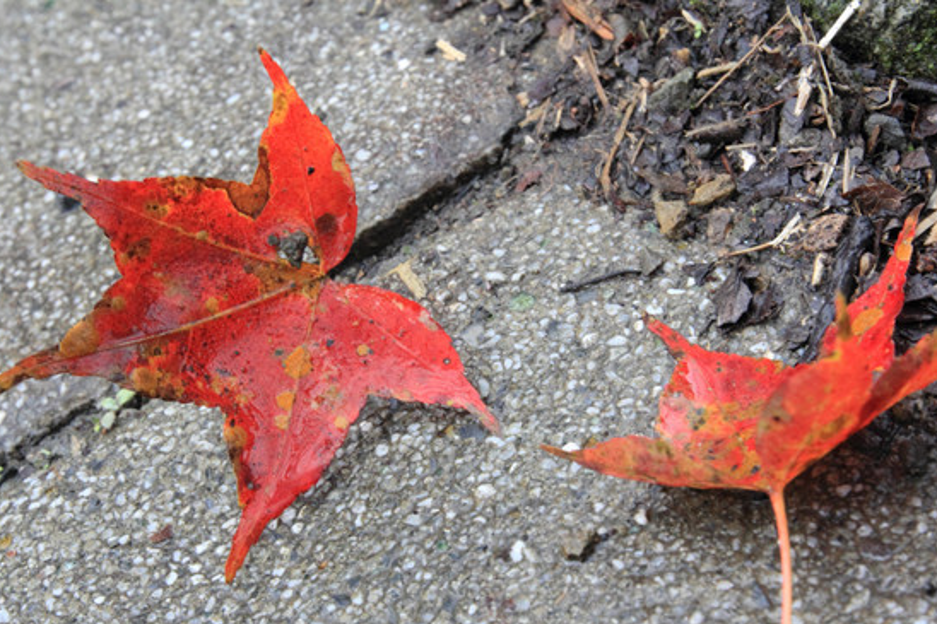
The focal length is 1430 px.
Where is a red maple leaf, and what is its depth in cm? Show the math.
Pixel: (252, 313)
Edge pixels: (21, 164), (493, 426)
Span in the image = sqrt((493 - 21)**2 + (426 - 164)**2) = 540 px
True span ~ 9.3 cm
Depth = focal length * true span / span in the image = 1430 * 9.3 / 540 = 24.6 cm
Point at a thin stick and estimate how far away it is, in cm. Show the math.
Pixel: (616, 146)
Edge pixels: (604, 194), (635, 94)
Span in the image = sqrt((635 - 604)**2 + (194 - 94)**2) = 105 px
True span ~ 2.0 cm
Depth = focal length * true span / span in the image = 1430 * 2.0 / 105 = 27.2 cm
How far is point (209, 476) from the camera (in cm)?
26.4
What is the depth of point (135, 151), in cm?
32.4
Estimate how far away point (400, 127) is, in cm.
30.1
